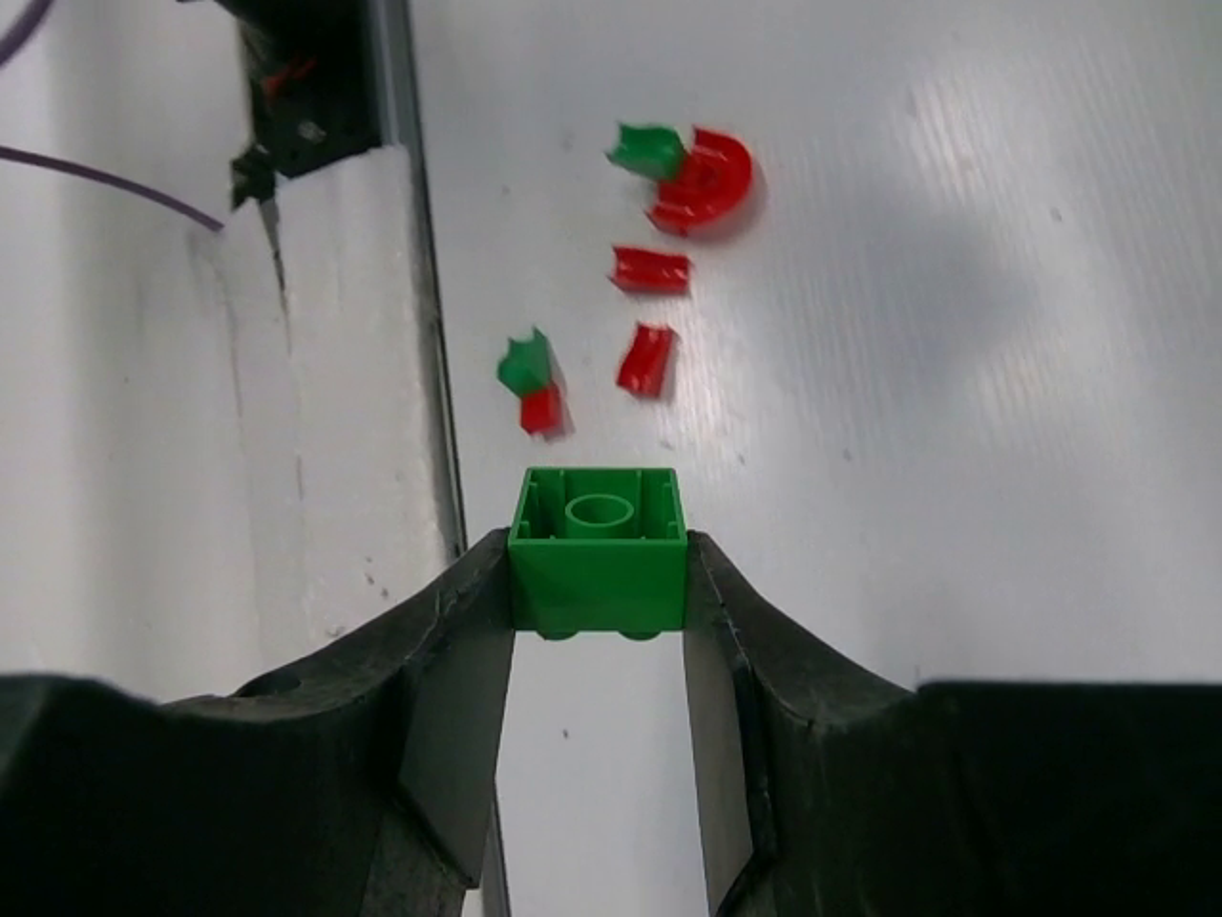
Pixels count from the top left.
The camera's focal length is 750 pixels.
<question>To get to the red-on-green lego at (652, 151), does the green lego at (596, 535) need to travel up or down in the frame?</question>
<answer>up</answer>
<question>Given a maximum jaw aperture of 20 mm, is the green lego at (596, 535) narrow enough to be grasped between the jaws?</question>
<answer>No</answer>
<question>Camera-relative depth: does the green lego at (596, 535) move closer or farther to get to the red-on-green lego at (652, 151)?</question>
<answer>farther</answer>
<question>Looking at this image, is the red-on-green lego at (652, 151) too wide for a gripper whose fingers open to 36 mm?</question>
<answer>No</answer>
